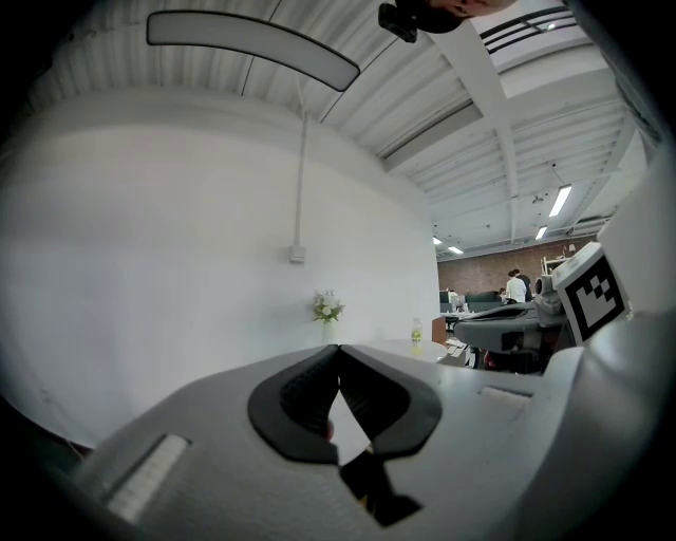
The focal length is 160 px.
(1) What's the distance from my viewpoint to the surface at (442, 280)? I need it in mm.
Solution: About 5648 mm.
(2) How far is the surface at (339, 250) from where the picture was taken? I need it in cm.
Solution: About 106.3 cm.
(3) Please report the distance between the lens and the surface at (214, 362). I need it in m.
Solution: About 0.579 m.
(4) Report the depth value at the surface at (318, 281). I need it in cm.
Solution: About 94.5 cm.
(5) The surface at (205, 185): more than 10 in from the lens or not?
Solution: Yes.
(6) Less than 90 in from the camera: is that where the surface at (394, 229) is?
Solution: Yes.
